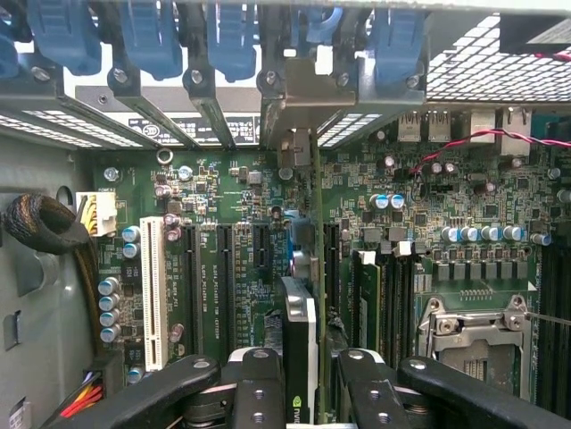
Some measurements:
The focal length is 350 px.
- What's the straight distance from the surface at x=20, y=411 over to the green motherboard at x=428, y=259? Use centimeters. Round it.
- 22 centimeters
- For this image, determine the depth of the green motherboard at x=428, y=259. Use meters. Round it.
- 0.22 meters
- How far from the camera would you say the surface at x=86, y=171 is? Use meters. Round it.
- 0.20 meters
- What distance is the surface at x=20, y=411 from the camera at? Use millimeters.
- 149 millimeters
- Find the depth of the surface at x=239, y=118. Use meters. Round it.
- 0.21 meters
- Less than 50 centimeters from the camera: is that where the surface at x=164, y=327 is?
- Yes
